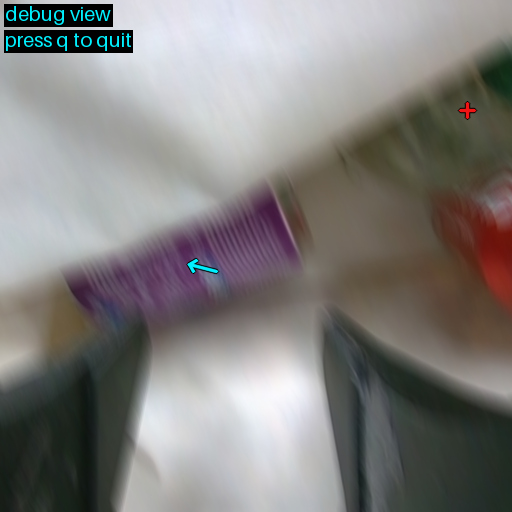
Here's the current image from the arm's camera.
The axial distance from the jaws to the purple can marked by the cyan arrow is 5.2 cm.
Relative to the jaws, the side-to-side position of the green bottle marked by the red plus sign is 6.1 cm right.
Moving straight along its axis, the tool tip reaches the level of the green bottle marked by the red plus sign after 2.9 cm.
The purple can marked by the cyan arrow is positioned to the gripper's left.
